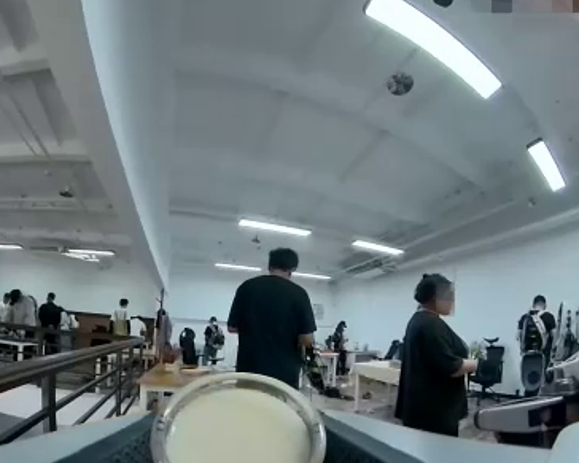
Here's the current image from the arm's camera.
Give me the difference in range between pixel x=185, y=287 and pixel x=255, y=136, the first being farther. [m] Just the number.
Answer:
2.46
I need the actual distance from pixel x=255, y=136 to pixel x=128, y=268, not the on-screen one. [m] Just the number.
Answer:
4.52
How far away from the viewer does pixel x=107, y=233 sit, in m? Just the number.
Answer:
4.49
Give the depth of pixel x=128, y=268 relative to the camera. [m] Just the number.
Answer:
5.06
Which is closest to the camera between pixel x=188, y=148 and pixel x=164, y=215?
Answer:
pixel x=188, y=148
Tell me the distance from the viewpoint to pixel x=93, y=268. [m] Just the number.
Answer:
4.61
